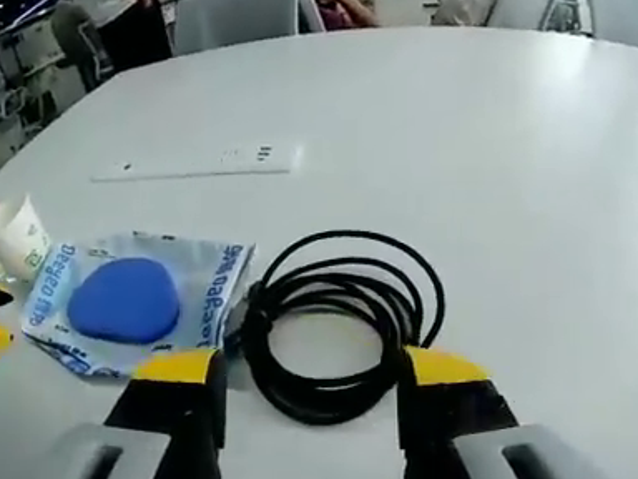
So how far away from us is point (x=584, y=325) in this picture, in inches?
7.5 inches
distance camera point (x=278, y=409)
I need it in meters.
0.192 meters
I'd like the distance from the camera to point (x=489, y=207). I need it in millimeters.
284 millimeters
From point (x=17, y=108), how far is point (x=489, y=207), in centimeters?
513.6 centimeters
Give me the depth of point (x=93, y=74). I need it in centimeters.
239.5 centimeters
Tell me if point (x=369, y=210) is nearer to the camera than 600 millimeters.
Yes
